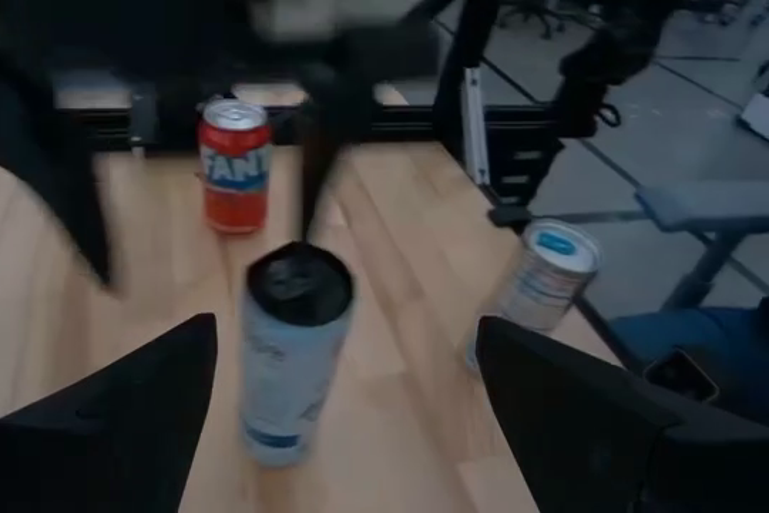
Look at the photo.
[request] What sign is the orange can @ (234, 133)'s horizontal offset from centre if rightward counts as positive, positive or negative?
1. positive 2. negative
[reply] 2
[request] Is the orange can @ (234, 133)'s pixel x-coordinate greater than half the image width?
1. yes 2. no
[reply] 2
